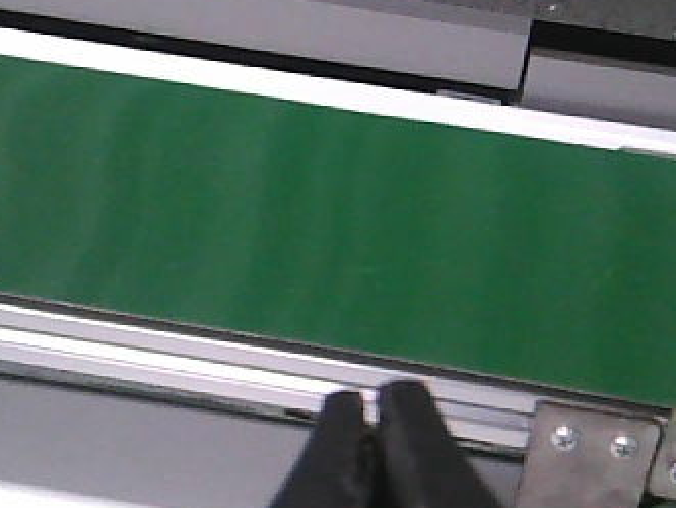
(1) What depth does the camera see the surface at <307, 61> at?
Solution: 585 mm
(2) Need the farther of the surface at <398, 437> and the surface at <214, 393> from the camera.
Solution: The surface at <214, 393>
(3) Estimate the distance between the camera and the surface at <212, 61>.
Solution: 591 mm
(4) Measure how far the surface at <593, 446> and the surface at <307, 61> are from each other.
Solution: 362 mm
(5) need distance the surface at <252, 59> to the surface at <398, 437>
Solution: 511 mm
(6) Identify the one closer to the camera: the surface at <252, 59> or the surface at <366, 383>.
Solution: The surface at <366, 383>
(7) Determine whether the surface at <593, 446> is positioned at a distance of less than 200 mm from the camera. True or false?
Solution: False
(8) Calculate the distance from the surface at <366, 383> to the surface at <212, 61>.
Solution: 355 mm
